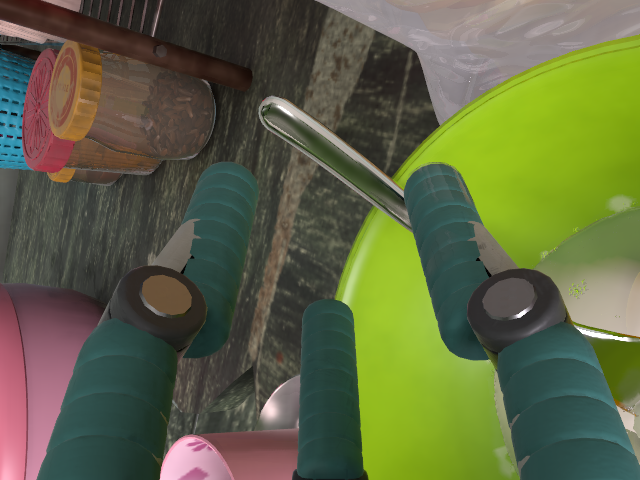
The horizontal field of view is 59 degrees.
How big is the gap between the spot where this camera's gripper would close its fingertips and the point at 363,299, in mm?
69

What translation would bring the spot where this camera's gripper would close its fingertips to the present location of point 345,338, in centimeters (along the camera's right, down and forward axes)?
(0.4, 1.9, 1.1)

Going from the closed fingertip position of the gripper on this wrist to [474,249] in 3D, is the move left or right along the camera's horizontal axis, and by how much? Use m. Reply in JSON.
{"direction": "right", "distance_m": 0.025}

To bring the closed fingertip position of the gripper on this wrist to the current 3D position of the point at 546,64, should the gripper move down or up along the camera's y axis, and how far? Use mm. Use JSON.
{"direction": "up", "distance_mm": 50}

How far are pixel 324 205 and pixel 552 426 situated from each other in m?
0.25

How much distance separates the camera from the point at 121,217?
52.8 centimetres

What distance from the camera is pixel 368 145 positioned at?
294 mm

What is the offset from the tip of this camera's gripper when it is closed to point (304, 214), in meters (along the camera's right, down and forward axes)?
(-0.011, -0.020, 0.199)

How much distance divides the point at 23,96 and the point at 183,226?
54.3 cm

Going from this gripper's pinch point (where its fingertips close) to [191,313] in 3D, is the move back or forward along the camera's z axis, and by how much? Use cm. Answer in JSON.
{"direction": "back", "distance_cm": 4.4}

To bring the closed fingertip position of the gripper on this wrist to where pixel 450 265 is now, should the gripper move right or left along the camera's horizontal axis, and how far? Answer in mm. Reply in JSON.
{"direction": "right", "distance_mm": 20}

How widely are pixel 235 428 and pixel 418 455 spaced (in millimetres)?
318

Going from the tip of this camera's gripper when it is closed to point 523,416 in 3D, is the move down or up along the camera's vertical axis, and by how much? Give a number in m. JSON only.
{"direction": "down", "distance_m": 0.017}

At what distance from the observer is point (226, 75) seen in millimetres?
368

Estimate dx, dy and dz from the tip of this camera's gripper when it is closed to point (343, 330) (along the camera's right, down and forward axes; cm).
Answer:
(0.3, 1.7, 1.3)

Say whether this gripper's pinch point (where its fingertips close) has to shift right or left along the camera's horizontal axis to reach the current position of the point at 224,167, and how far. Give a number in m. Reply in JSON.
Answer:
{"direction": "left", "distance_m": 0.023}

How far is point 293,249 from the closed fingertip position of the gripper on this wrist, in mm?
205

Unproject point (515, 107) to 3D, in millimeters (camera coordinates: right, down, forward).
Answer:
(53, -36, 156)

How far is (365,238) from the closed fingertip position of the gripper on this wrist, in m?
0.06

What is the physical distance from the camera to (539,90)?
0.15 meters
